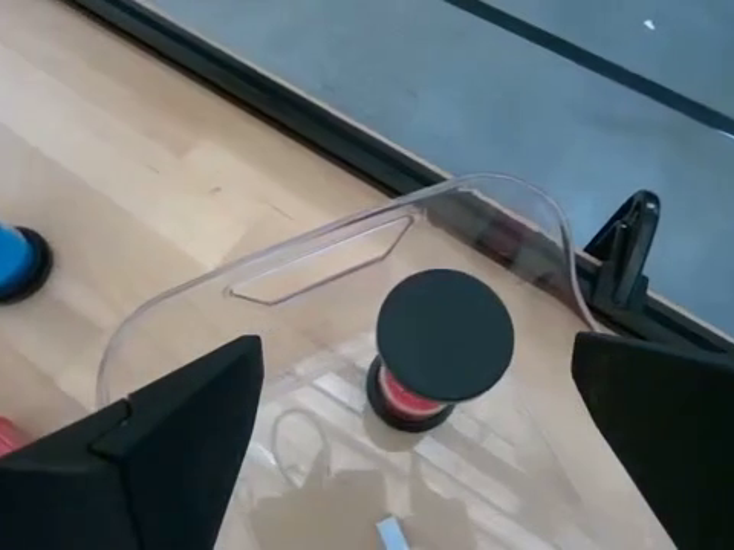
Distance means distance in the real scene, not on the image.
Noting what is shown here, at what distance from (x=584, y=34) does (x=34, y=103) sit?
1.679 m

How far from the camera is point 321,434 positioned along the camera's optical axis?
0.249m

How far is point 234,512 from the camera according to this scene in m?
0.233

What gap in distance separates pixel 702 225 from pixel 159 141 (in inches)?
55.93

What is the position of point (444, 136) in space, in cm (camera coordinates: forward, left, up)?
(139.0, -21.7, 38.7)

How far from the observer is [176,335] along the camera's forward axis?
0.267m

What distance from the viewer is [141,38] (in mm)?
342

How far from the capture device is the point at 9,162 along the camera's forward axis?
30.8 centimetres

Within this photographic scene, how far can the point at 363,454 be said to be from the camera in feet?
0.805

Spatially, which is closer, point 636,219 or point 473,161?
point 636,219

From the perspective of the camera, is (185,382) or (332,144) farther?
(332,144)

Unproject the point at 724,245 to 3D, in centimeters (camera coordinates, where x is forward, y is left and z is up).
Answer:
(127.5, -93.7, 7.8)

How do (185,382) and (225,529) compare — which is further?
(225,529)

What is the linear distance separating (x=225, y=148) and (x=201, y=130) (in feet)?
0.073

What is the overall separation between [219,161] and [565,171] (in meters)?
1.239

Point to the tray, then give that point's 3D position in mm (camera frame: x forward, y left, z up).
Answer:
(196, 306), at (274, 93, -17)

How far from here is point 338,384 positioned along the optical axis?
25.9 centimetres

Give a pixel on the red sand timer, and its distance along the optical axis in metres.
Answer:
(435,355), 0.163 metres

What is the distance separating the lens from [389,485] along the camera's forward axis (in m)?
0.240
